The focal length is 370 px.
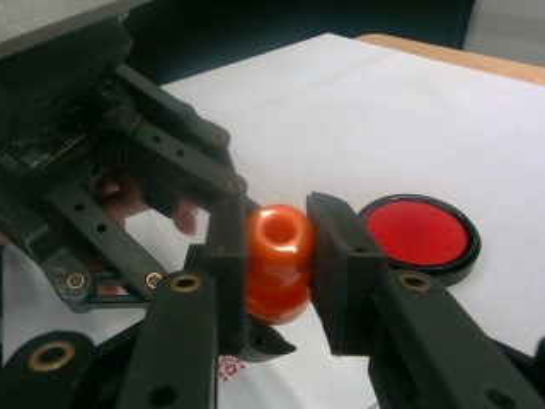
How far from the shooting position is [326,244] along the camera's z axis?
8.6 centimetres

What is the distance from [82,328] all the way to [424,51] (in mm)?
541

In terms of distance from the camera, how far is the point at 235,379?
17.2cm

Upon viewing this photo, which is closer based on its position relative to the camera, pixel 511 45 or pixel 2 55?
pixel 2 55

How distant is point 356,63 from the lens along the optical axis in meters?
0.480

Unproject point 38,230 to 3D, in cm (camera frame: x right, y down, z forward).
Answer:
(-6.5, 0.7, 9.8)

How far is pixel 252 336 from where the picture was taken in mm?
106

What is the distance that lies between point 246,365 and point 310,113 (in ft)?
0.899

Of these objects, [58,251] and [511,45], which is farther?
[511,45]

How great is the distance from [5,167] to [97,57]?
4.3cm

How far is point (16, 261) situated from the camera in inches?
9.81

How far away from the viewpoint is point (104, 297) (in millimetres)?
105

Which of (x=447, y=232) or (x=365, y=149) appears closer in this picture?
(x=447, y=232)

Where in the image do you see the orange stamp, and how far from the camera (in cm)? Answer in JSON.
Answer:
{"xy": [276, 263], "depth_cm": 9.1}

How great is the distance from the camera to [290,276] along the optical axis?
0.306ft

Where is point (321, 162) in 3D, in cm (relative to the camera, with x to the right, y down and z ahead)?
(4.0, -3.5, 31.2)

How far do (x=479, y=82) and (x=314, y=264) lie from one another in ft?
1.309

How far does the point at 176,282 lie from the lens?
6.8cm
